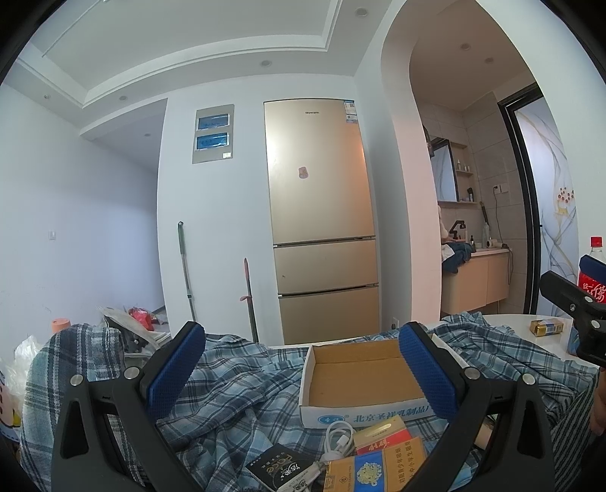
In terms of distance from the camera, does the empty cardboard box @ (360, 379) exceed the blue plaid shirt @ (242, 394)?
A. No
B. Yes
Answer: B
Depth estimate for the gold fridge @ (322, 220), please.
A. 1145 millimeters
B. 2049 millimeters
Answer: A
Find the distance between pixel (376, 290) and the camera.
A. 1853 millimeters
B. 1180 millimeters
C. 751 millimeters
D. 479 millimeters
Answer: B
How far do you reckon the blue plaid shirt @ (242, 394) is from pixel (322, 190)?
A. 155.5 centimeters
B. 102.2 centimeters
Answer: B
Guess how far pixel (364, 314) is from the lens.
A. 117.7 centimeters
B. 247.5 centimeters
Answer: A
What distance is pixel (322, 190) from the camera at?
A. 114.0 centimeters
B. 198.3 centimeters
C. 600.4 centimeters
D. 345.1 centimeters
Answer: A
